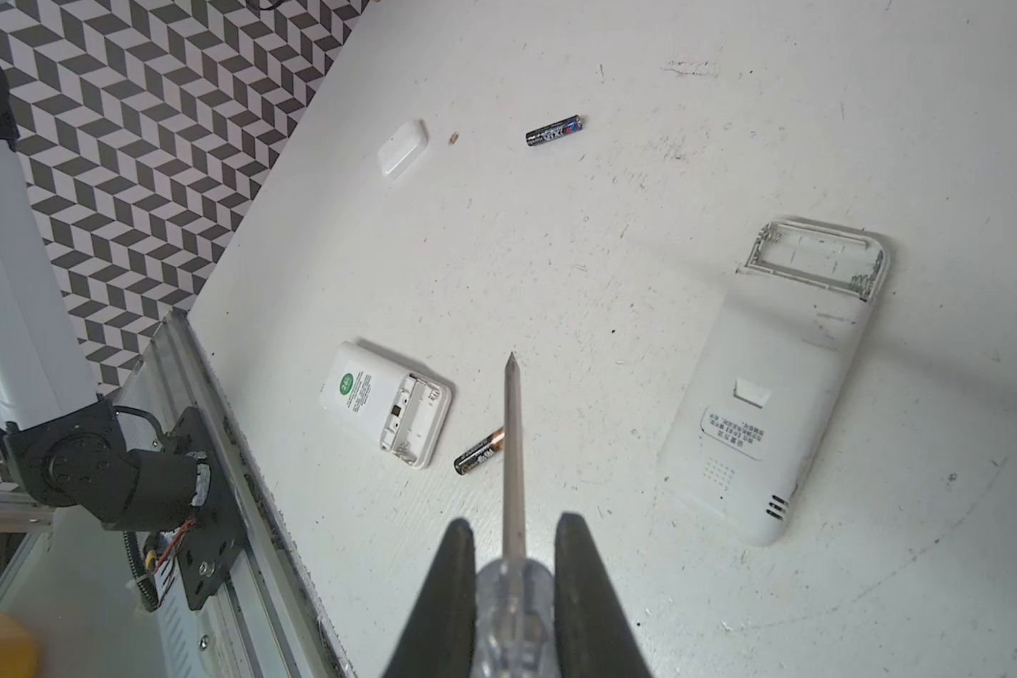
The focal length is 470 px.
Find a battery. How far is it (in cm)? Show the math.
Location: (564, 127)
Edges: (526, 141), (582, 121)
Size in pixels = √((582 - 526)² + (141 - 121)²) = 59 px
True size ≈ 4.2 cm
Depth = focal length × true size / size in pixels = 470 × 4.2 / 59 = 33.5 cm
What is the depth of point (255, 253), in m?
0.571
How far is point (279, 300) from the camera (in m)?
0.496
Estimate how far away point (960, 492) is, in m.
0.169
